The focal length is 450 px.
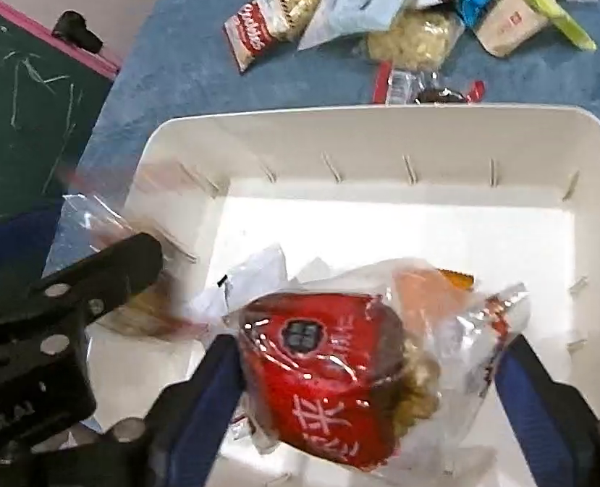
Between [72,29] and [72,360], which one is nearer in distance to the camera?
[72,360]

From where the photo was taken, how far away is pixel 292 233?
13.48 inches

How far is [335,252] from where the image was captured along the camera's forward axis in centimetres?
32.3

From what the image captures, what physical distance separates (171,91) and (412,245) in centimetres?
32.9

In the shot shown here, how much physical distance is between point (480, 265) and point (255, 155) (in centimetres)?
18.4

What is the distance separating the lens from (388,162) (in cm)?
30.0

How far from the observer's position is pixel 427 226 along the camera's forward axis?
0.302m

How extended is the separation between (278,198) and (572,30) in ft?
0.935

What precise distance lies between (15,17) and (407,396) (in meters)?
0.806

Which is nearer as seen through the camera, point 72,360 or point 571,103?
point 72,360

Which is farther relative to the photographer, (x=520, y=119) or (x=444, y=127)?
(x=444, y=127)

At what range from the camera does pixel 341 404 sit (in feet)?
0.331

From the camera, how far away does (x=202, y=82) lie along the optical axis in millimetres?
452

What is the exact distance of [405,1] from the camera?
0.311 meters

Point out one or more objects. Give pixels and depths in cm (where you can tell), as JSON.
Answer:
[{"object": "clear wrapper", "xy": [325, 378]}, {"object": "orange packet", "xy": [451, 280]}, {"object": "white plastic bin", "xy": [368, 113], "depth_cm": 25.7}]

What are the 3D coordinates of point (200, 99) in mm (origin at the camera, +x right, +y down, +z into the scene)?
(-109, -149, 442)

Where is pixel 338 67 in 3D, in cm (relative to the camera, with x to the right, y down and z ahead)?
(3.2, -16.2, 38.5)

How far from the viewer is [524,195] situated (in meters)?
0.277
